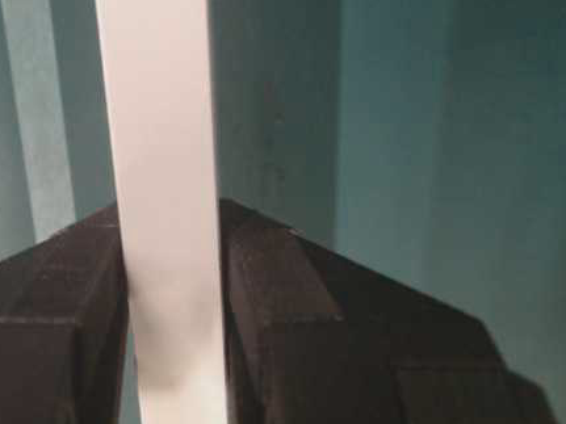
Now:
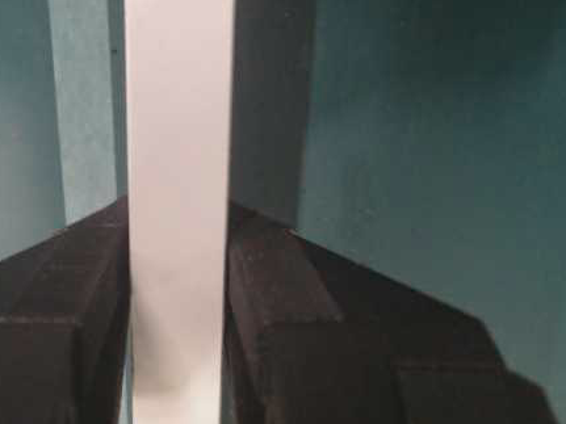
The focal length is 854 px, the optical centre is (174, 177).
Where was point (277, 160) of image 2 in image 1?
hidden
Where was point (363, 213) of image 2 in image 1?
[277, 124]
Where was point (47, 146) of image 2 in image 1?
[4, 78]
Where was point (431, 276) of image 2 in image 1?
[342, 178]
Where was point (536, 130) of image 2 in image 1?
[419, 43]
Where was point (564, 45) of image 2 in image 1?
out of view
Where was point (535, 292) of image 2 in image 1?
[433, 188]
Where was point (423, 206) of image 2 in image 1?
[329, 116]
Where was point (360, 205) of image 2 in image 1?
[274, 117]
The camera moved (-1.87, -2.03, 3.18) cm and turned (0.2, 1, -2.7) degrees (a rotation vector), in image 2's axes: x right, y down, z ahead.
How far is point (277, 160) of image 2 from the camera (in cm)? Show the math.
In image 1: hidden, so can't triangulate
Depth ~ 18.9 cm
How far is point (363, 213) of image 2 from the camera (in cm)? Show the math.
In image 1: (277, 124)
Lens distortion: small
With the camera's turn undone = (277, 124) rotated by (-0.2, -1, 2.7) degrees = (264, 132)
Parallax in x = 264 - 363 = -99 px
Pixels from centre = 264 - 174 = 90 px
Depth = (focal length * move right - pixels from centre * move ahead) / parallax = (854 * (-1.87) - 90 * 3.18) / (-99) = (-1596.98 - 286.2) / (-99) = -1883.18 / (-99) = 19.0 cm
